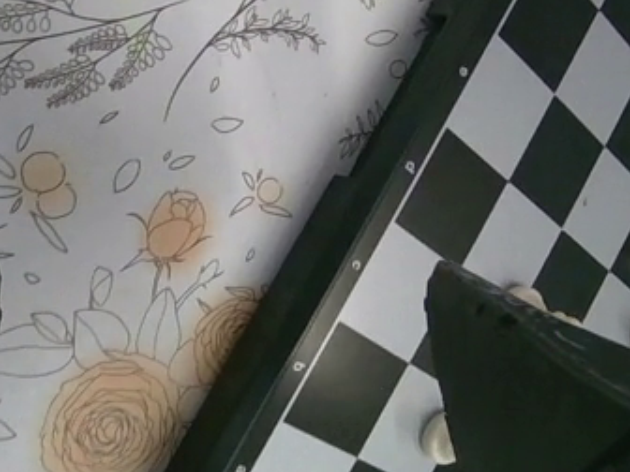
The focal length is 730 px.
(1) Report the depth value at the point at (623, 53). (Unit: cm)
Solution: 25.2
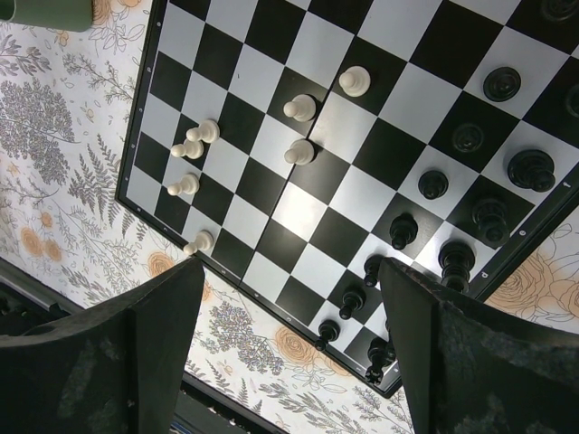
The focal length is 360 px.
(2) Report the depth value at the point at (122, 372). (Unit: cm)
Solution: 8.1
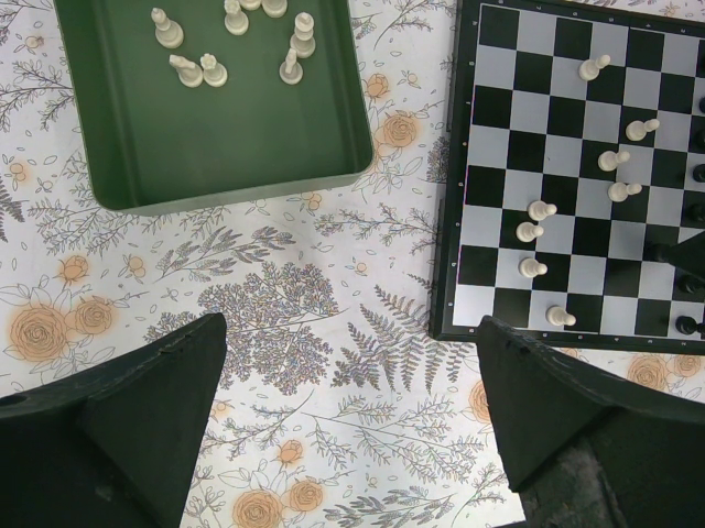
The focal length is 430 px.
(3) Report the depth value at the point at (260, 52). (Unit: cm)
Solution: 33.2
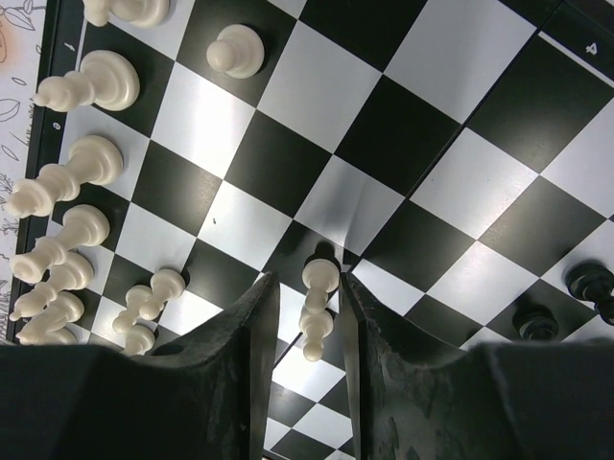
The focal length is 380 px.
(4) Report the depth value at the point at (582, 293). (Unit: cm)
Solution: 14.0
